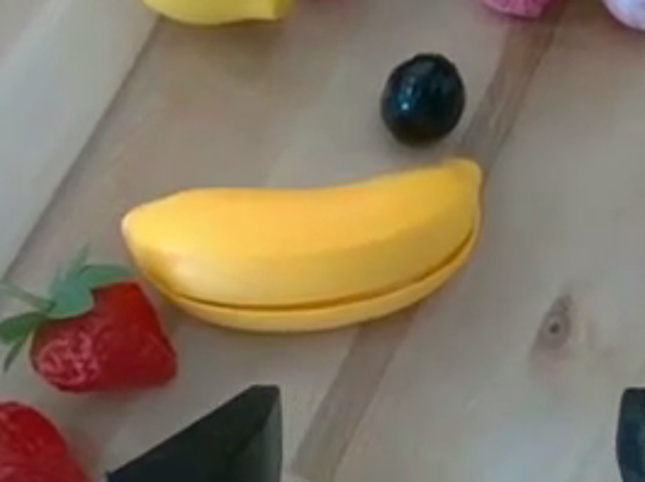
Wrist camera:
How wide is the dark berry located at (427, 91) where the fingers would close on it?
22 millimetres

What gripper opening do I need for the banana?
35 millimetres

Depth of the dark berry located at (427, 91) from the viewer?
215 millimetres

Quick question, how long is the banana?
85 millimetres

